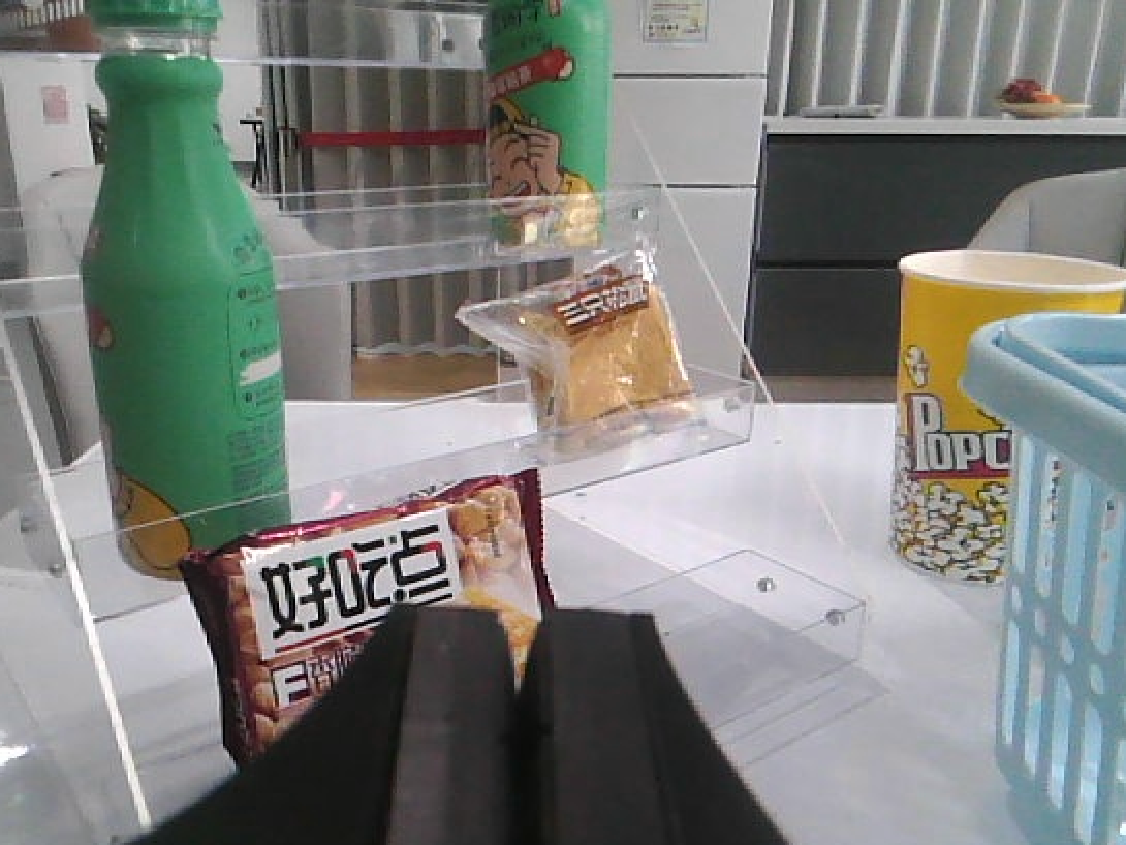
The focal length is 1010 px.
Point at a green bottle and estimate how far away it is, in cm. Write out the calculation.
Pixel: (180, 313)
Edges: (82, 294), (273, 274)
Apparent span = √((273 - 82)² + (294 - 274)²) = 192 px
Physical span ≈ 6.3 cm
Depth = focal length · physical span / apparent span = 1010 · 6.3 / 192 = 33.1 cm
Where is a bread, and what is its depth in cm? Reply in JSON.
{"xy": [608, 356], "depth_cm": 48.9}
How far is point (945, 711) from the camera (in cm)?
47.6
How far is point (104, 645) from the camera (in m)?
0.531
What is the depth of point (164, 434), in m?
0.356
